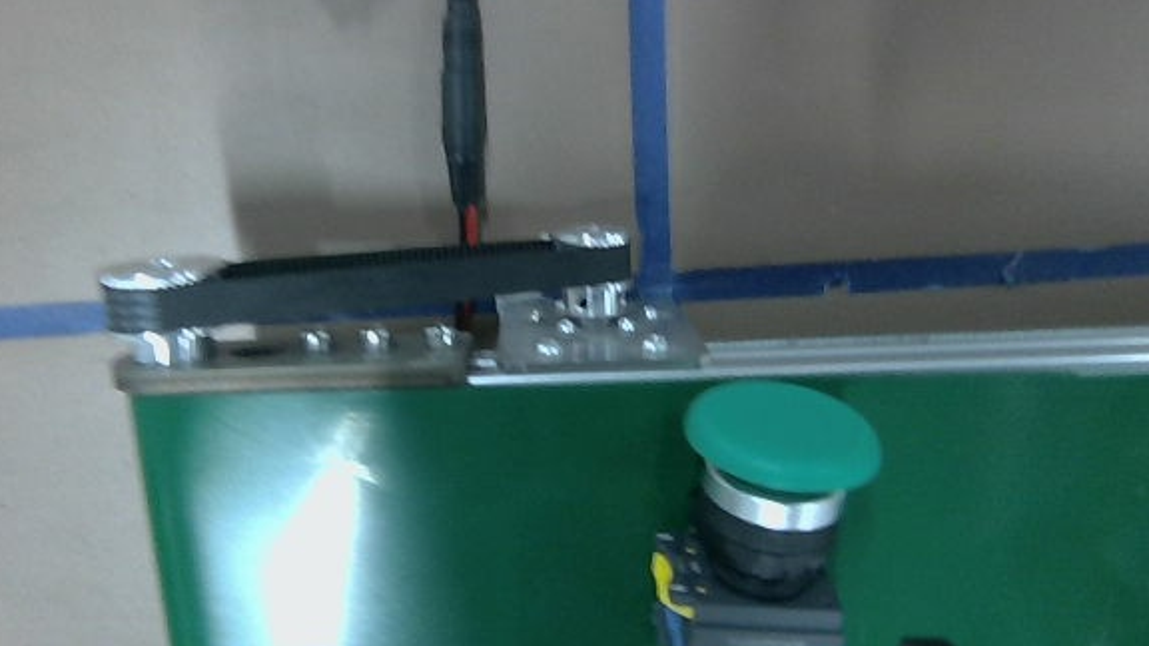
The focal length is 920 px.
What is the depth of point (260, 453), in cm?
21.1
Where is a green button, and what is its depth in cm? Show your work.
Pixel: (782, 437)
Edge pixels: (684, 428), (879, 446)
Size in pixels = sqrt((879 - 684)^2 + (446 - 428)^2) = 196 px
True size ≈ 4.3 cm
Depth = focal length * true size / size in pixels = 920 * 4.3 / 196 = 20.2 cm
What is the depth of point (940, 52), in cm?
25.9
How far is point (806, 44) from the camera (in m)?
0.258
